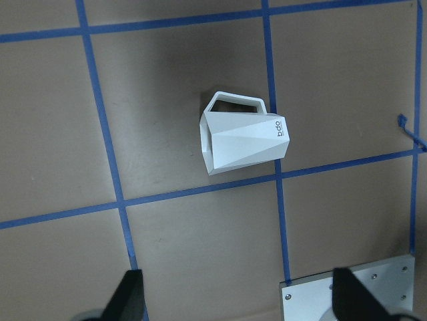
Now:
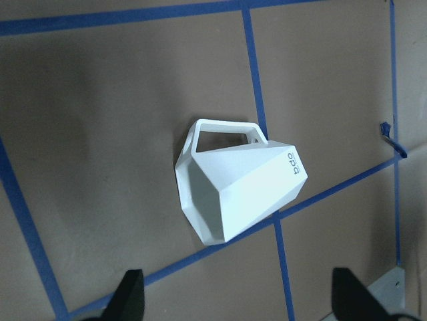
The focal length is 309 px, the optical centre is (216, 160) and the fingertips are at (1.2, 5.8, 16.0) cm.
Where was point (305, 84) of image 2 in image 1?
[317, 74]
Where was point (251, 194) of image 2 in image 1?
[236, 142]
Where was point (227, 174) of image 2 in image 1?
[222, 126]
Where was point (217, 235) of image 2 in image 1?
[212, 165]
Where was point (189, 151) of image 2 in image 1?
[205, 111]
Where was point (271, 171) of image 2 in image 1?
[258, 130]
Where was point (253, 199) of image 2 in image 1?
[238, 146]
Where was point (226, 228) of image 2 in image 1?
[215, 160]
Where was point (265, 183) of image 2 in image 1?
[250, 137]
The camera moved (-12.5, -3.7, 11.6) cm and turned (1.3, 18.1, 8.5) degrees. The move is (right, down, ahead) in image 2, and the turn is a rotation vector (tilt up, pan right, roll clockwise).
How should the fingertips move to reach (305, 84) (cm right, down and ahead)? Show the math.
Match in image 1: (317, 74)
Lens distortion: small
Without the rotation = (317, 74) rotated by (-1.3, -18.1, -8.5) degrees = (204, 79)
Shift in x = 204 - 305 = -101 px
Pixels from centre = 204 - 216 = -12 px
Depth = (focal length × move right - pixels from centre × move ahead) / shift = (309 × (-12.5) - (-12) × 11.6) / (-101) = (-3862.5 - (-139.2)) / (-101) = -3723.3 / (-101) = 36.9 cm
Right of the camera = (x - centre x) × depth / focal length = (305 - 216) × 36.9 / 309 = 10.6 cm
Down from the camera = (y - centre y) × depth / focal length = (84 - 160) × 36.9 / 309 = -9.1 cm
From the fingertips = (right, down, depth) - fingertips = (10.6, -9.1, 36.9) - (1.2, 5.8, 16.0) = (9.4, -14.9, 20.9) cm
Would closing now pinch that exact spot? no
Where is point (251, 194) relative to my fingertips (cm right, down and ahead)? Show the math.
Match in image 1: (236, 142)
Lens distortion: small
Without the rotation = (236, 142) rotated by (-1.3, -18.1, -8.5) degrees = (135, 153)
Shift in x = 135 - 251 = -116 px
Pixels from centre = 135 - 216 = -81 px
Depth = (focal length × move right - pixels from centre × move ahead) / shift = (309 × (-12.5) - (-81) × 11.6) / (-116) = (-3862.5 - (-939.6)) / (-116) = -2922.9 / (-116) = 25.2 cm
Right of the camera = (x - centre x) × depth / focal length = (251 - 216) × 25.2 / 309 = 2.9 cm
Down from the camera = (y - centre y) × depth / focal length = (194 - 160) × 25.2 / 309 = 2.8 cm
From the fingertips = (right, down, depth) - fingertips = (2.9, 2.8, 25.2) - (1.2, 5.8, 16.0) = (1.7, -3.0, 9.2) cm
Would closing now pinch that exact spot? no
